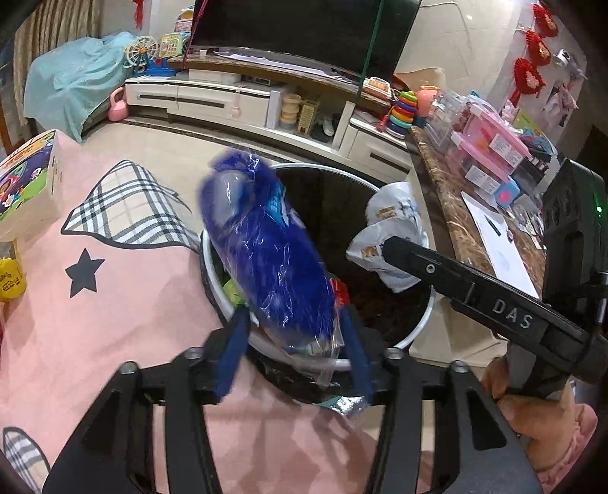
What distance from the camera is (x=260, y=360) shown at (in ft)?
0.439

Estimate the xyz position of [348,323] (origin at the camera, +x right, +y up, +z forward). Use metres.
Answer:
(0.025, -0.033, 0.099)

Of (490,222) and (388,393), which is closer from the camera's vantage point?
(388,393)

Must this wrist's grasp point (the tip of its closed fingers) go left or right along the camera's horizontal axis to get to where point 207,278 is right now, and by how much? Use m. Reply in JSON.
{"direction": "left", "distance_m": 0.056}

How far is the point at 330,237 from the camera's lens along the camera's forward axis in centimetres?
29.9

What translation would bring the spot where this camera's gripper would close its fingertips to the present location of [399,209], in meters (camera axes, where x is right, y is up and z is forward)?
(0.070, 0.061, 0.010)

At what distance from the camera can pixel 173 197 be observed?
0.788 feet

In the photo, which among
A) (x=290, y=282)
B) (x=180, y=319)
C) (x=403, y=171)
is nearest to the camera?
(x=290, y=282)

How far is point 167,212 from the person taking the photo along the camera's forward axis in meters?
0.199

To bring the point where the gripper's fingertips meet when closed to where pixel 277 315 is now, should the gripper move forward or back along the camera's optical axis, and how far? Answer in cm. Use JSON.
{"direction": "back", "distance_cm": 2.8}

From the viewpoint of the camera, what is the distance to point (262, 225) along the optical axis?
0.350 ft

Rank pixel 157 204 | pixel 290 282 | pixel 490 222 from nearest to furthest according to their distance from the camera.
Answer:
pixel 290 282, pixel 157 204, pixel 490 222

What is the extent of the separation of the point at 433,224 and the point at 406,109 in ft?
2.315

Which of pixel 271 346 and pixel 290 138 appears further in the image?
pixel 290 138

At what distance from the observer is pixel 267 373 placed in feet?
0.429

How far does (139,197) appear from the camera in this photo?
19.7cm

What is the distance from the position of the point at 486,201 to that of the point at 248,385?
2.216 feet

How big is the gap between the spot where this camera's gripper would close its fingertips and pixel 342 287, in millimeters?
162

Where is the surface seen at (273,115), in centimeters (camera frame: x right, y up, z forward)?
(-9.7, 66.1, 101.3)

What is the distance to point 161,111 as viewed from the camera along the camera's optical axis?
1.128 metres

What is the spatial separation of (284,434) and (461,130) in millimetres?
717

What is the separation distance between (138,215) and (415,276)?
230mm

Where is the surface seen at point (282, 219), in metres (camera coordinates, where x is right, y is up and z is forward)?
(-0.005, 0.015, 0.110)

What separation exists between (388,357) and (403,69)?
1.285 metres

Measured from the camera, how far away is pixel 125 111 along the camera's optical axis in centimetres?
110.9

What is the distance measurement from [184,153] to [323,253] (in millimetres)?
1040
